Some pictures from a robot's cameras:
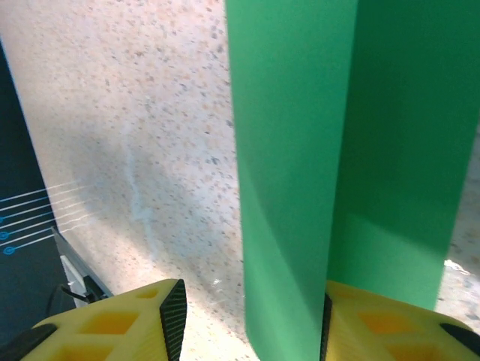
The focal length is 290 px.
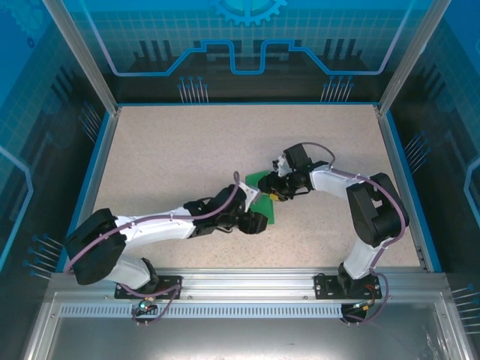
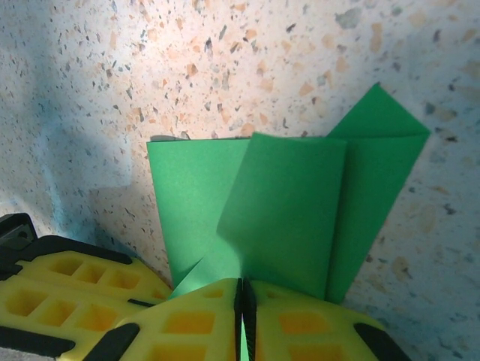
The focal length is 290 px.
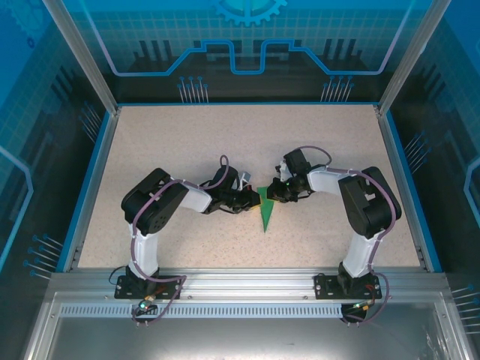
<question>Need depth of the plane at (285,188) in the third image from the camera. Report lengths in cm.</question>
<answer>7.0 cm</answer>
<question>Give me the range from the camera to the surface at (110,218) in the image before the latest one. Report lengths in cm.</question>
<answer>13.3 cm</answer>
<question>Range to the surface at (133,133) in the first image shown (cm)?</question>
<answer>23.1 cm</answer>
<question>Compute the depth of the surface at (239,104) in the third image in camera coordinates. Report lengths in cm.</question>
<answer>7.5 cm</answer>
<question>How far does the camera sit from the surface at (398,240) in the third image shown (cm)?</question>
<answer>6.2 cm</answer>
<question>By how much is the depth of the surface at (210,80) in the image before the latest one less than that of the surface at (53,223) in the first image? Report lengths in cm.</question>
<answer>58.5 cm</answer>
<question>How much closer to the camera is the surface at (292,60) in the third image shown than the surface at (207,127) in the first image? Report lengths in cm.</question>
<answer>9.8 cm</answer>
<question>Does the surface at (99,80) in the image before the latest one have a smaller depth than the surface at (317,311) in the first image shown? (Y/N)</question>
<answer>N</answer>
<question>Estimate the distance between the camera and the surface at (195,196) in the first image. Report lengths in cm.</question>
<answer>19.3 cm</answer>
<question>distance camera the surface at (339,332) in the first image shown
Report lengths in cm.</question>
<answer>6.5 cm</answer>
